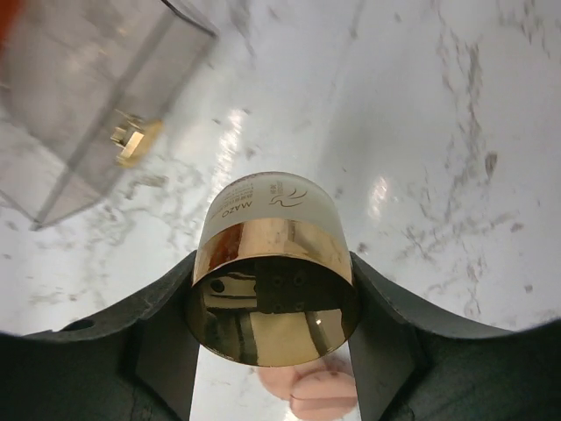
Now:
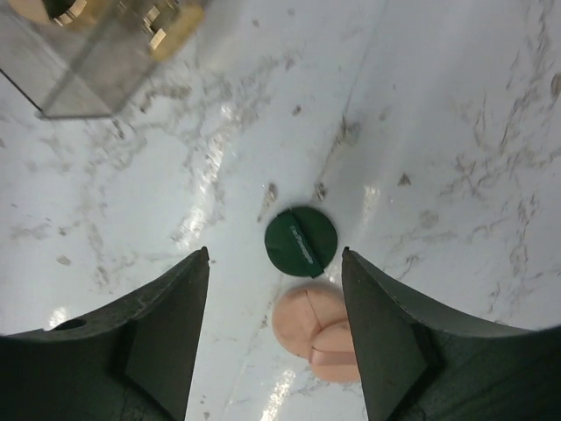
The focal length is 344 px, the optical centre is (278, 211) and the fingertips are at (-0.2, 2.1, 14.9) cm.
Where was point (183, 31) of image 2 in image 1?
[148, 139]
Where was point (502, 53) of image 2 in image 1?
[439, 138]
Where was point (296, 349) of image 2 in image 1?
[280, 394]
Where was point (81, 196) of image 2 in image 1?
[85, 269]
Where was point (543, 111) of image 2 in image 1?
[480, 186]
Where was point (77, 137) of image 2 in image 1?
[76, 221]
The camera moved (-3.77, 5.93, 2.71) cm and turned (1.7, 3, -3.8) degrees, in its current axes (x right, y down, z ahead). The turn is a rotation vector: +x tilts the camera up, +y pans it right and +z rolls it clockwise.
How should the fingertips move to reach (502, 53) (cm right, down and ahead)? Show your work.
In image 1: (439, 138)
Lens distortion: small
With the camera's turn undone = (439, 138) rotated by (-1.7, -3, 3.8) degrees = (421, 160)
Parallax in y = 160 - 53 = 107 px
Pixels from centre = 160 - 211 = -51 px
Depth = (focal length · move down - pixels from centre · move ahead) / parallax = (344 · 5.93 - (-51) · 2.71) / 107 = (2039.92 - (-138.21)) / 107 = 2178.13 / 107 = 20.4 cm
Right of the camera ≈ 13.5 cm
Down from the camera ≈ -9.5 cm
From the fingertips = (right, down, depth) - fingertips = (13.5, -9.5, 20.4) - (-0.2, 2.1, 14.9) = (13.7, -11.6, 5.5) cm
Between the fingers? no
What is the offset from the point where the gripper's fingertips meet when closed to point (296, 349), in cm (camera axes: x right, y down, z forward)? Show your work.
In image 1: (280, 394)
Lens distortion: small
With the camera's turn undone = (280, 394) rotated by (-1.7, -3, 3.8) degrees = (249, 407)
Parallax in y = 407 - 349 = 58 px
Pixels from centre = 407 - 211 = 196 px
Depth = (focal length · move down - pixels from centre · move ahead) / parallax = (344 · 5.93 - 196 · 2.71) / 58 = (2039.92 - 531.16) / 58 = 1508.76 / 58 = 26.0 cm
Right of the camera = (x - centre x) · depth / focal length = (296 - 278) · 26.0 / 344 = 1.4 cm
Down from the camera = (y - centre y) · depth / focal length = (349 - 211) · 26.0 / 344 = 10.4 cm
From the fingertips = (right, down, depth) - fingertips = (1.4, 10.4, 26.0) - (-0.2, 2.1, 14.9) = (1.6, 8.3, 11.1) cm
Between the fingers? no
